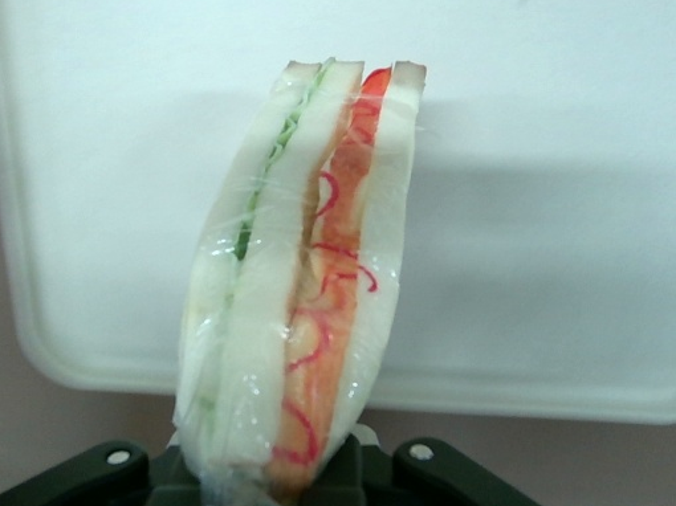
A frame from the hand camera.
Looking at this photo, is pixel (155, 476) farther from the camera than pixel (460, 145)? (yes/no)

no

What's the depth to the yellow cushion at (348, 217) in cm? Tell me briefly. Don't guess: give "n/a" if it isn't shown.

n/a

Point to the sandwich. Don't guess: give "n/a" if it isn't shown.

(298, 296)

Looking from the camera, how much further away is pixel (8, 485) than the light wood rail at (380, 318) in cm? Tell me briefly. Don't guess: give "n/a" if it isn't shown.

n/a

